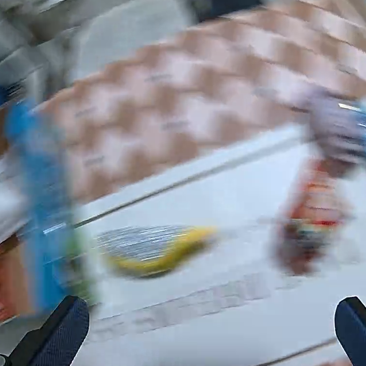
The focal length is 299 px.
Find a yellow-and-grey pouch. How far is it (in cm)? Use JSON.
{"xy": [155, 248], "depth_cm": 33.9}
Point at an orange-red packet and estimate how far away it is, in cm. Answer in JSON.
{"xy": [309, 218], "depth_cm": 27.9}
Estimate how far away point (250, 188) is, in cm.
34.2
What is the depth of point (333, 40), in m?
0.357
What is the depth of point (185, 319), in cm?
32.9
